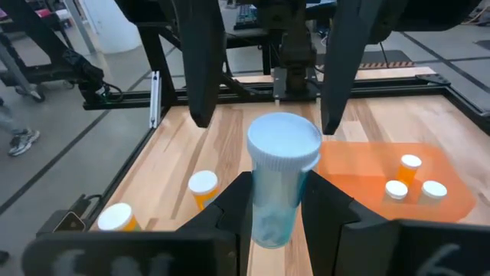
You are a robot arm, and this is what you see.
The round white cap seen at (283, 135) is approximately 2.5 centimetres in width.
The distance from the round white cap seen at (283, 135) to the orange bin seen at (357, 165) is 39.7 centimetres.
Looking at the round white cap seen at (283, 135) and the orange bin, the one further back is the orange bin.
